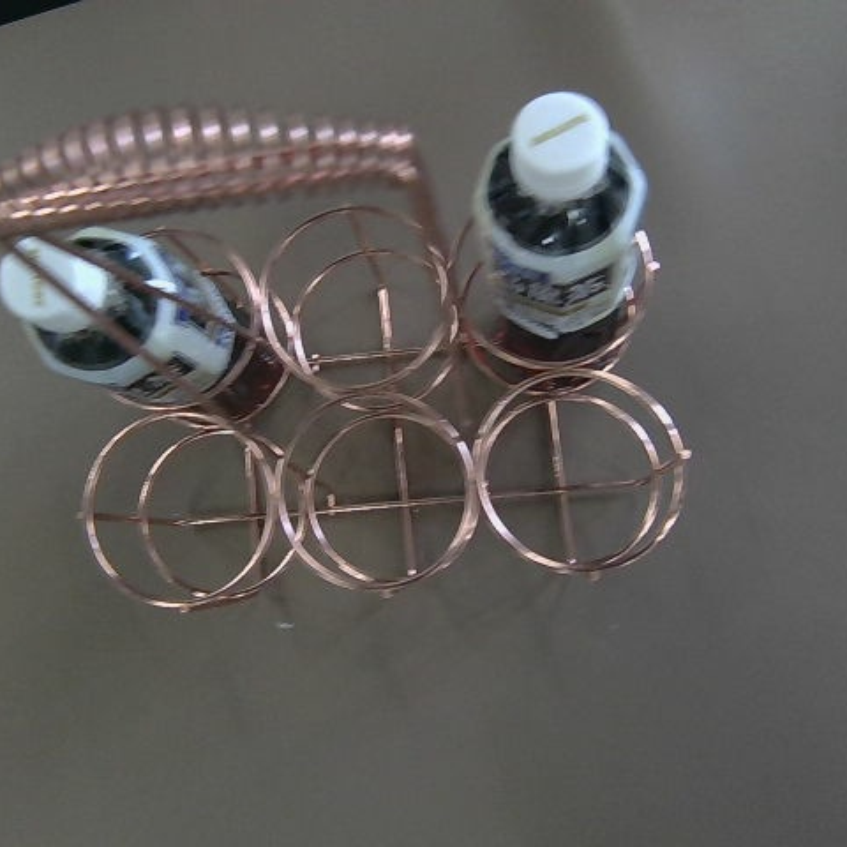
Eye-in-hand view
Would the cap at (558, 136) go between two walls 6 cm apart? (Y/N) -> Y.
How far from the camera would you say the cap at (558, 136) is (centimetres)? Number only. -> 29
